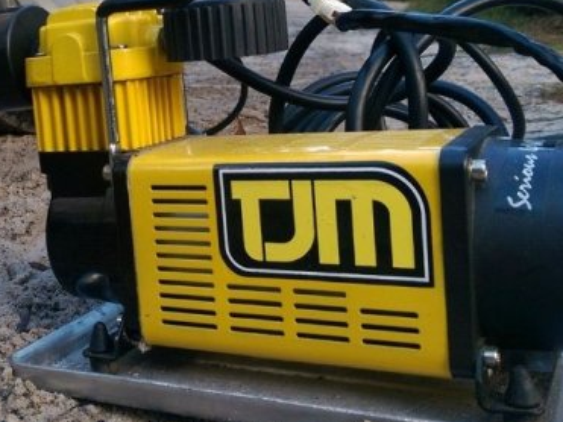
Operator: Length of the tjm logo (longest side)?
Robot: 9.1 centimeters
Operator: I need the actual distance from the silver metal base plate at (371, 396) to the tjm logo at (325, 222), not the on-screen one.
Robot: 8.2 centimeters
